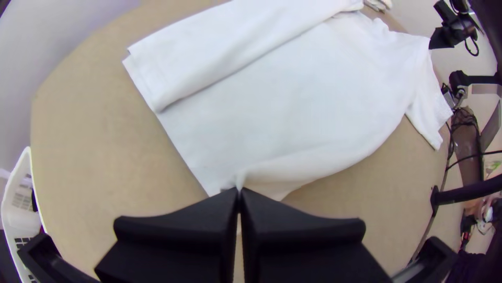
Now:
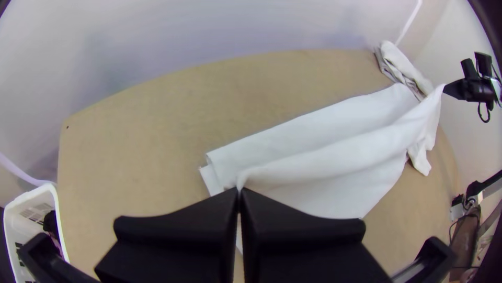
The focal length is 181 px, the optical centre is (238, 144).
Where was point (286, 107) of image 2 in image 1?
[200, 8]
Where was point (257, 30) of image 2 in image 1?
out of view
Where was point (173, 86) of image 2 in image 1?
[110, 28]
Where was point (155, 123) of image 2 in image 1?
[96, 54]
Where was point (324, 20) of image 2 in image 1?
out of view
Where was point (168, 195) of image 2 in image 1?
[101, 93]
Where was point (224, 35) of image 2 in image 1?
out of view
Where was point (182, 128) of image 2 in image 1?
[114, 47]
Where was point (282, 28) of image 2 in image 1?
out of view
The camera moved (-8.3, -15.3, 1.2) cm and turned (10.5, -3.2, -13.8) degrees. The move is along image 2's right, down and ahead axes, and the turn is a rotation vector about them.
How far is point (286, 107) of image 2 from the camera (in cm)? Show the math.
Match in image 1: (200, 8)
Lens distortion: too large to triangulate
Depth by eye ≈ 30.7 cm
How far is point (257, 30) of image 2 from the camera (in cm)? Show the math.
Match in image 1: out of view, so can't triangulate
Depth by eye ≈ 39.8 cm
